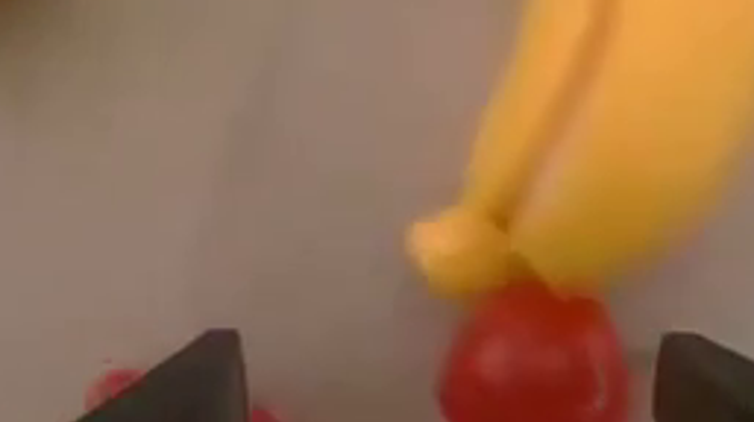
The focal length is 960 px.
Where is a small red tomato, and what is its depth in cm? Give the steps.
Position in the image: (532, 382)
Opposite edges: (448, 357), (626, 404)
Size in the image = sqrt((626 - 448)**2 + (404 - 357)**2) = 184 px
Real size ~ 2.4 cm
Depth = focal length * real size / size in the image = 960 * 2.4 / 184 = 12.5 cm
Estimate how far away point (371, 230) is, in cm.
14.7
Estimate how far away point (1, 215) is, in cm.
15.5
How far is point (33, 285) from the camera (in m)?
0.153
